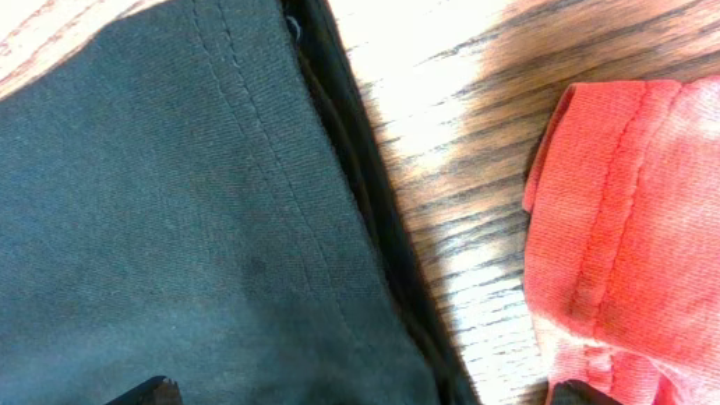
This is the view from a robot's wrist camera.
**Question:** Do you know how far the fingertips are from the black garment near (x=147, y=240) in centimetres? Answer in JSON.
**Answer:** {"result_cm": 8.1}

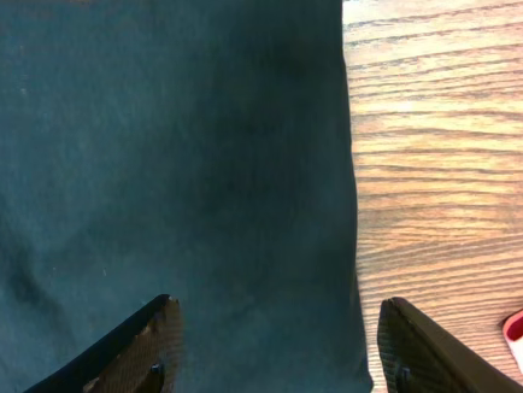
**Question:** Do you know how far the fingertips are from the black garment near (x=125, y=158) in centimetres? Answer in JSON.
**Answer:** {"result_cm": 11.9}

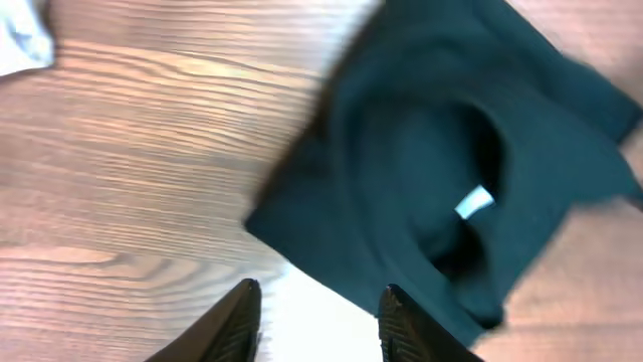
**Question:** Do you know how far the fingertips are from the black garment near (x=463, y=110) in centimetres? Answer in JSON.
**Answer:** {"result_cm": 18.1}

